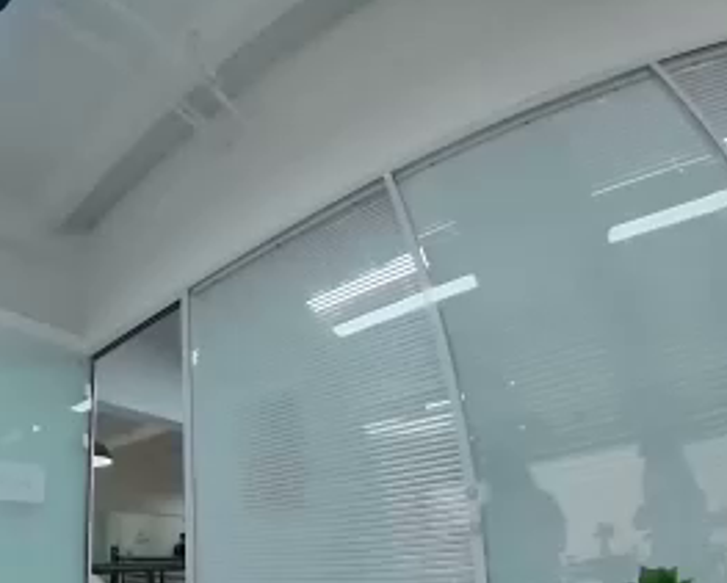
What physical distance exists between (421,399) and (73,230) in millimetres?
2757

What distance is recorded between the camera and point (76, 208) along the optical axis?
2.493m

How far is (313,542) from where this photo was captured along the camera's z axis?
1.222 m

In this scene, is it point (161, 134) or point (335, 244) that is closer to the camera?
point (335, 244)

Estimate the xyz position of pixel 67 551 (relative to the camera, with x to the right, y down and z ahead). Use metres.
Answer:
(-1.466, 1.298, 1.476)

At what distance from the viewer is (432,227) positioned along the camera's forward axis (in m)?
1.617

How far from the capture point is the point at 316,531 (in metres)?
1.238

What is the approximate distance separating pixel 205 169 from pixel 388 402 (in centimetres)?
173.7

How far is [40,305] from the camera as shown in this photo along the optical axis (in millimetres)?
2118

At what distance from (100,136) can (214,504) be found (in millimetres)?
2206

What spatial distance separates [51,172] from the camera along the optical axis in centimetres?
237.0

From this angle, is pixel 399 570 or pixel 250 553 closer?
pixel 399 570

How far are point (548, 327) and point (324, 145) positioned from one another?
1.227m

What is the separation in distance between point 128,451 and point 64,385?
59.9 centimetres

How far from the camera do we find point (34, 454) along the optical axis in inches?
61.69

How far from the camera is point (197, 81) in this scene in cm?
220.7

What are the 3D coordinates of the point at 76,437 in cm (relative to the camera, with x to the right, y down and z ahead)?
(-157.7, 75.1, 185.7)

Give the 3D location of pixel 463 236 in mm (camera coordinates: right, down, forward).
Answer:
(331, -187, 1550)

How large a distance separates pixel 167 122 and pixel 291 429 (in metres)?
2.117

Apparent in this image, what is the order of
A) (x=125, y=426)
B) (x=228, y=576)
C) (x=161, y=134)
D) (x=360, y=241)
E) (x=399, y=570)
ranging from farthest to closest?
1. (x=161, y=134)
2. (x=125, y=426)
3. (x=360, y=241)
4. (x=228, y=576)
5. (x=399, y=570)

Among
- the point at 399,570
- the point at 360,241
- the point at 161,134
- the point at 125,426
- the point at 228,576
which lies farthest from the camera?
the point at 161,134

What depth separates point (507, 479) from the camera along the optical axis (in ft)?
3.744

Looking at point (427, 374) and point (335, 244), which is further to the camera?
point (335, 244)
